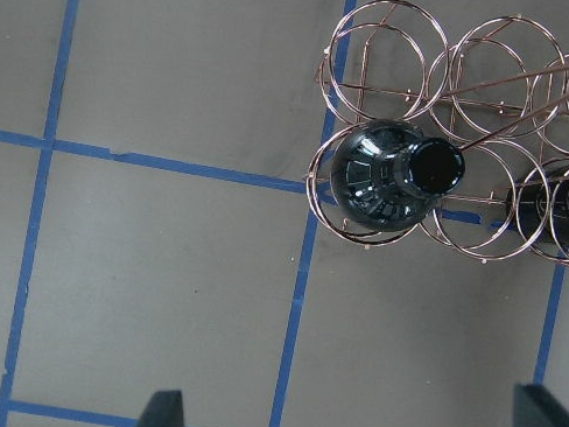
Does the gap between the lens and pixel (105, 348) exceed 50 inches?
no
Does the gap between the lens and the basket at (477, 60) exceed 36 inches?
no
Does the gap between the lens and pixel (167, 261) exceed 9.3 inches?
yes
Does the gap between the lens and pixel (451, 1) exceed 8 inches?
yes
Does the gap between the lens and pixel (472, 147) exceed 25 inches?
no
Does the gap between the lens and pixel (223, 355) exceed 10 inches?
yes
